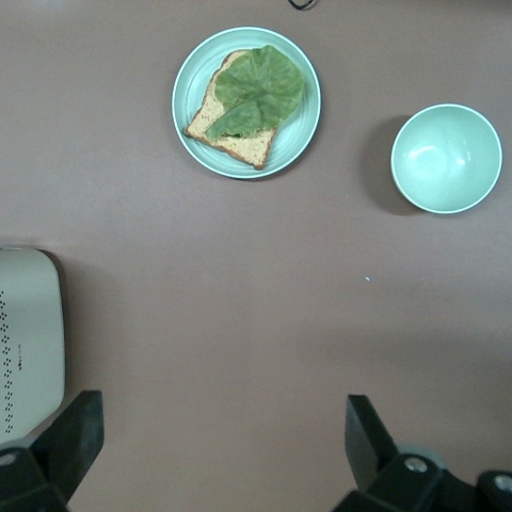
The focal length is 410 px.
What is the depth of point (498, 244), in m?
0.563
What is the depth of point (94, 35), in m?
0.575
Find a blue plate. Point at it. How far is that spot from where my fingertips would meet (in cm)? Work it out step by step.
Where the fingertips would meet: at (224, 416), depth ≈ 16.4 cm
Blue plate: at (296, 132), depth ≈ 55.7 cm
Forward = object depth - fingertip depth = 55.7 - 16.4 = 39.3 cm
Right of the fingertips ≈ 7.1 cm
Down from the fingertips ≈ -23.4 cm
Total distance = √(forward² + right² + down²) = √(39.3² + 7.1² + (-23.4)²) = 46.3 cm
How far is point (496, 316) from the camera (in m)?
0.570
